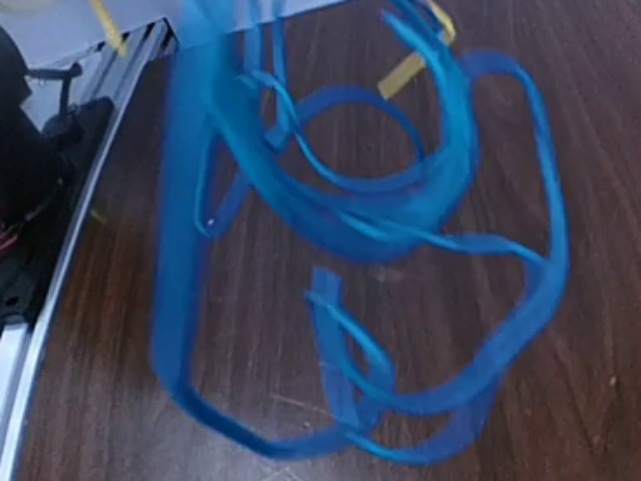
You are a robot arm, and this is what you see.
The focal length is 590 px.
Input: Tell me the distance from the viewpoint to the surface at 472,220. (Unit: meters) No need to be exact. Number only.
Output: 0.26
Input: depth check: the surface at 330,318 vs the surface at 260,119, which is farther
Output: surface at 260,119
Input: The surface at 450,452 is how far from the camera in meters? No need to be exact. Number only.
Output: 0.20
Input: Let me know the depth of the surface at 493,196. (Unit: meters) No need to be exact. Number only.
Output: 0.26
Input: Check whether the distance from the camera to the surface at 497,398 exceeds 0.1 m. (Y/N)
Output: Y.
